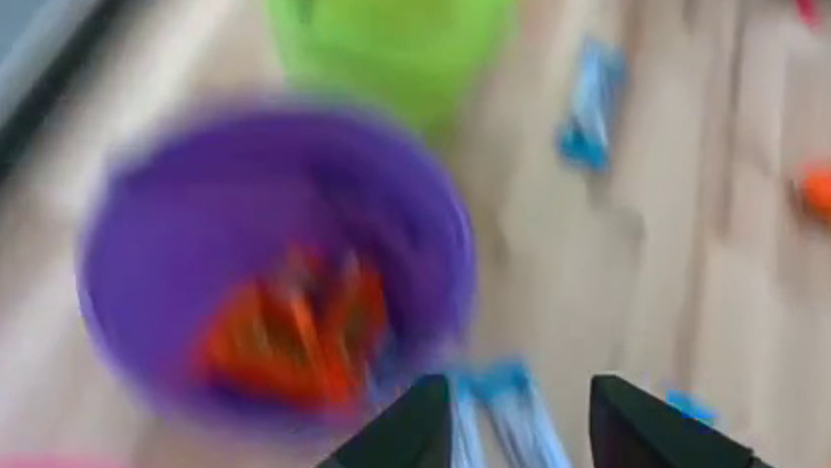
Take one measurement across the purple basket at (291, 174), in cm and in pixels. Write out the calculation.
Physical size ≈ 14.4 cm
Edges: (91, 334), (456, 194)
Apparent size = sqrt((456 - 91)^2 + (334 - 194)^2) = 391 px
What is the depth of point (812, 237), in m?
0.427
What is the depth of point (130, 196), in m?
0.256
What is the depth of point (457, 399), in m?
0.342
